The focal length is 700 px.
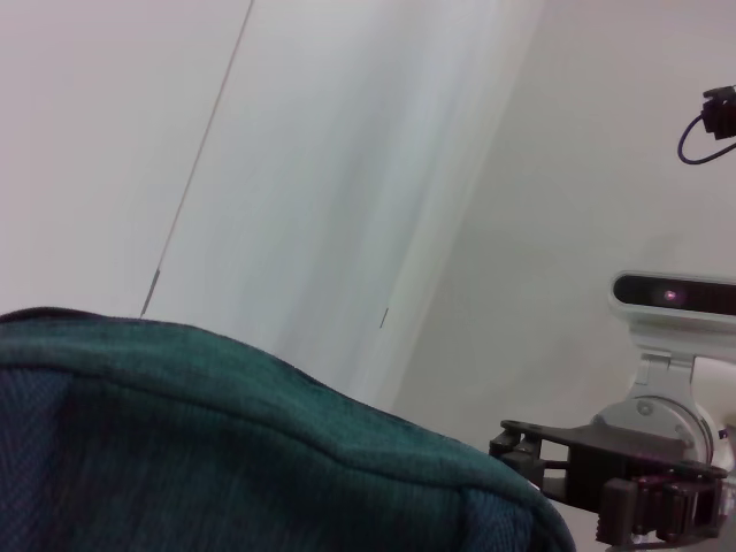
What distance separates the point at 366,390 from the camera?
1.220 m

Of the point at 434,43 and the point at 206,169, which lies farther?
the point at 434,43

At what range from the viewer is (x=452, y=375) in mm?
1413

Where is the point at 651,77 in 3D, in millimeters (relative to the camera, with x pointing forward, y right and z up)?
(1370, 564, 390)

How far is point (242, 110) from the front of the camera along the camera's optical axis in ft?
1.977

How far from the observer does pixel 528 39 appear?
1.369 m

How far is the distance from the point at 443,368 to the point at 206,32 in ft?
3.291

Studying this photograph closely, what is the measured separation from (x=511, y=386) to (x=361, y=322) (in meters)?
0.461

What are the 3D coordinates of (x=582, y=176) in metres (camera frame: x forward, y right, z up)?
(1.395, 0.440, 0.202)

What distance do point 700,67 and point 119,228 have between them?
4.046 ft

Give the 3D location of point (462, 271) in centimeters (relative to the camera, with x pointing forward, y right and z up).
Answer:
(142.5, 20.9, 1.3)

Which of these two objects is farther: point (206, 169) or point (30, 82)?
point (206, 169)

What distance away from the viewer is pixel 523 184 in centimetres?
141.2

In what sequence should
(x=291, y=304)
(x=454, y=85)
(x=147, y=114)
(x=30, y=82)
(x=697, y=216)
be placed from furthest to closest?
(x=697, y=216) → (x=454, y=85) → (x=291, y=304) → (x=147, y=114) → (x=30, y=82)

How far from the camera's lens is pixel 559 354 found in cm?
139.2

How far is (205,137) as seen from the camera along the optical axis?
0.570 metres

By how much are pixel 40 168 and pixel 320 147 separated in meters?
0.356

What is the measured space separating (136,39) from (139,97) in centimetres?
3.9

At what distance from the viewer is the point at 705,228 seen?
135.9cm

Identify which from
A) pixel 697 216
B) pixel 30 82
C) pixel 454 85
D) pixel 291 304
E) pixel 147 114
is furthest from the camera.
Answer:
pixel 697 216

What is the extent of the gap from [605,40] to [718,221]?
16.23 inches

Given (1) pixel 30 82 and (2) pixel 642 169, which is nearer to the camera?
(1) pixel 30 82

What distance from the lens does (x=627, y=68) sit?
1377mm
